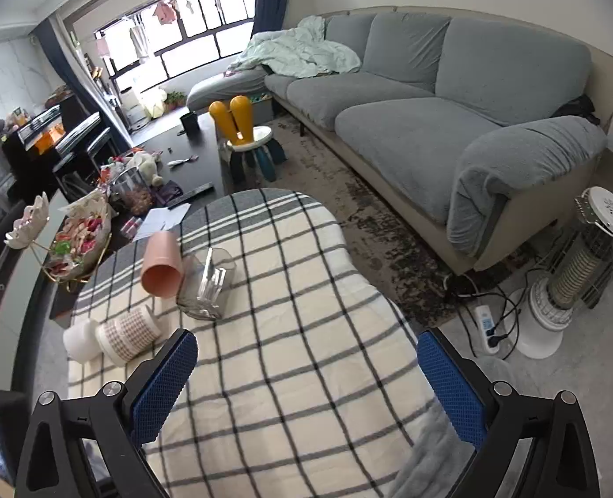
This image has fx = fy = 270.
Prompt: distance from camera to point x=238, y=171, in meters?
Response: 1.448

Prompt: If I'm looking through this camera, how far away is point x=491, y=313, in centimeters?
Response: 72.3

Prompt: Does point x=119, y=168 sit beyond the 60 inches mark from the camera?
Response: No.

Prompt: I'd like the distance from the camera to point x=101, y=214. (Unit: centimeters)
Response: 65.9

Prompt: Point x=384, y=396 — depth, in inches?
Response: 10.2

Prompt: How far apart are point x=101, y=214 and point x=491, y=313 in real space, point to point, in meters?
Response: 1.275

